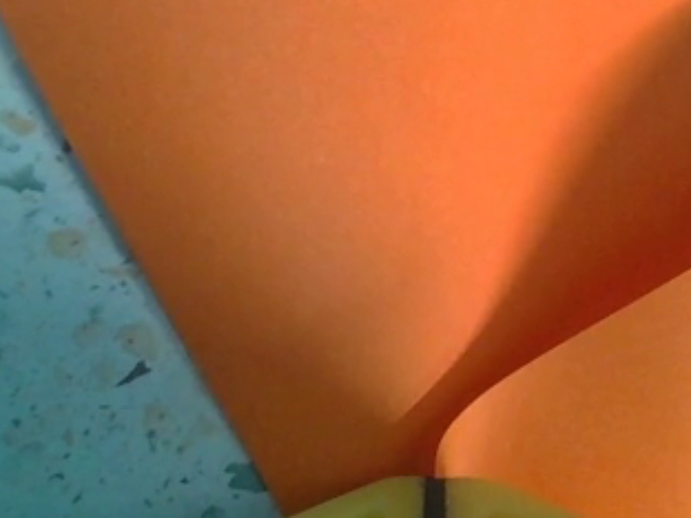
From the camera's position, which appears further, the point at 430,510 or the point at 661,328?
the point at 661,328

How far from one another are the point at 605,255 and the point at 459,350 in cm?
2.2

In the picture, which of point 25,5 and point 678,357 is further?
point 678,357

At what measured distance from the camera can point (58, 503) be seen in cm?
8.4

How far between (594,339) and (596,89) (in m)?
0.029

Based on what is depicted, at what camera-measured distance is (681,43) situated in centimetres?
10.2

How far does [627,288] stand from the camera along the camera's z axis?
0.102 meters

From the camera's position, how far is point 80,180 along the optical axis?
8.2 cm

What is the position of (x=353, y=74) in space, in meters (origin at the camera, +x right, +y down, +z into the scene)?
(0.001, -0.019, 0.088)

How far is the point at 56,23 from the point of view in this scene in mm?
79

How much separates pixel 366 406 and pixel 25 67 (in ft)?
0.154

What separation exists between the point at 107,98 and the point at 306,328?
30 mm

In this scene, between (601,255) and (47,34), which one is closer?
(47,34)

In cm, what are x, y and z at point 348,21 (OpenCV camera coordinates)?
(0.0, -2.4, 8.7)

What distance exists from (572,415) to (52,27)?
0.069 m

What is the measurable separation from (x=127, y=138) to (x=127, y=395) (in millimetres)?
24

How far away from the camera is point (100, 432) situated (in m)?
0.085

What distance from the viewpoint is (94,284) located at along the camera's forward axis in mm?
83

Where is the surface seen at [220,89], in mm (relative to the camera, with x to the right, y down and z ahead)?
(-12, -16, 84)

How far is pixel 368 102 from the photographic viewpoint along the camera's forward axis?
89 mm

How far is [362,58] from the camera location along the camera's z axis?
0.088 metres
